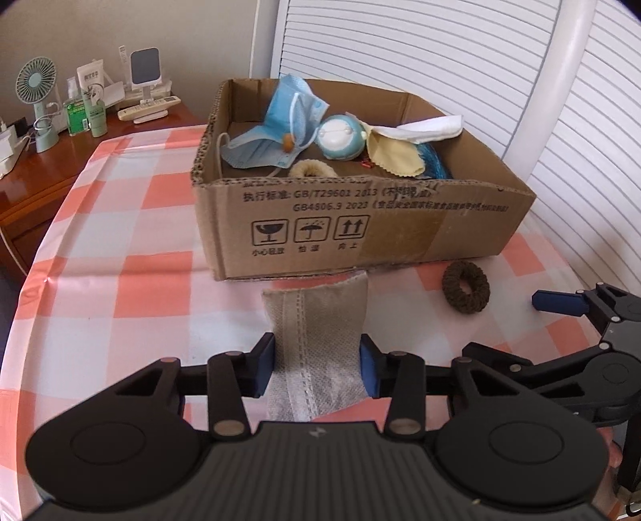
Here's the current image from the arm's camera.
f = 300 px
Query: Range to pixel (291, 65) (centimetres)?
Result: 71.3 cm
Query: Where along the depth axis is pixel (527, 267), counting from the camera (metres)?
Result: 0.245 m
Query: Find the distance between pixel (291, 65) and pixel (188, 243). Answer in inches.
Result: 29.6 in
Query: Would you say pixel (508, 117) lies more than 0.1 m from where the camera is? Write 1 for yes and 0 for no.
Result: 1
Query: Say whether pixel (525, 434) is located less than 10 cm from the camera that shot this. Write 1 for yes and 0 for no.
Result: 1
